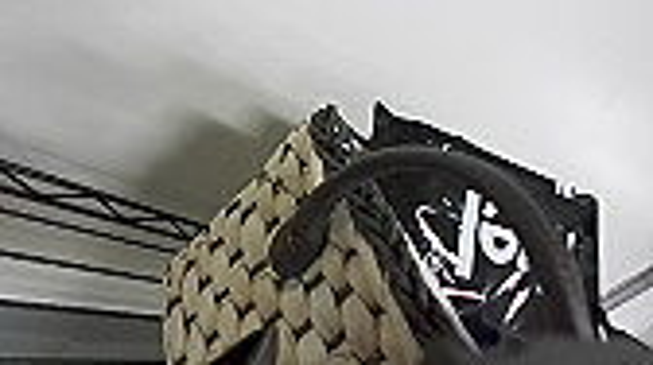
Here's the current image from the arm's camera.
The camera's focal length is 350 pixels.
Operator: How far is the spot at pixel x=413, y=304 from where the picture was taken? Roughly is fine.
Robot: 5 inches
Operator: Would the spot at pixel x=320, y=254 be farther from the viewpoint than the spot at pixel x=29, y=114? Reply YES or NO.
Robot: NO
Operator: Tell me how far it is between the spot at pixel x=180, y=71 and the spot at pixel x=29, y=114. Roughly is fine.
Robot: 5 inches
